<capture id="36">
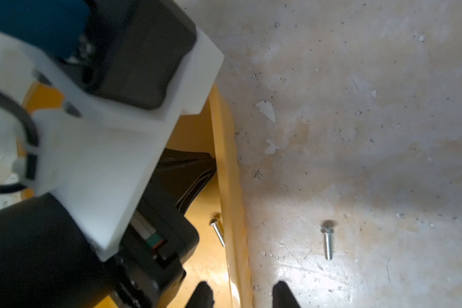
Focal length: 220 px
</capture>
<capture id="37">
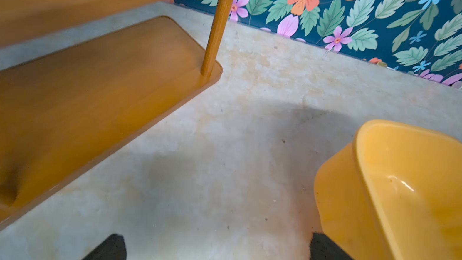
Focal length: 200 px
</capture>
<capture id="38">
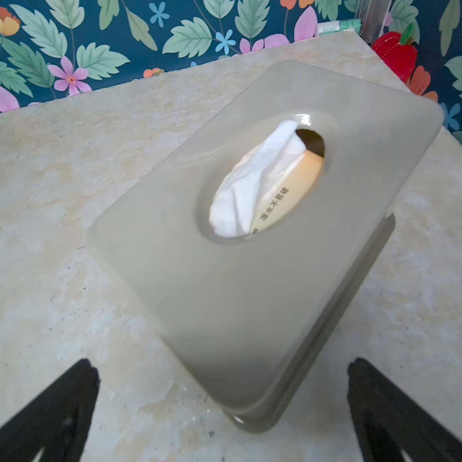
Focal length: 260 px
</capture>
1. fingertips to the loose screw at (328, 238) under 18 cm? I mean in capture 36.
Yes
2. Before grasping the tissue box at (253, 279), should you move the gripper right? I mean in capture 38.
Yes
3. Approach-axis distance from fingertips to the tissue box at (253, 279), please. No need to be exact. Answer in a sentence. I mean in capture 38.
The axial distance from the jaws to the tissue box at (253, 279) is 3 cm.
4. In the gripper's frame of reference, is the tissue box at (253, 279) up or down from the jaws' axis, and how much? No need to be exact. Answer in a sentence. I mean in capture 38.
In the eye-in-hand camera, the up/down gap between the gripper's aim and the tissue box at (253, 279) is 2 cm up.
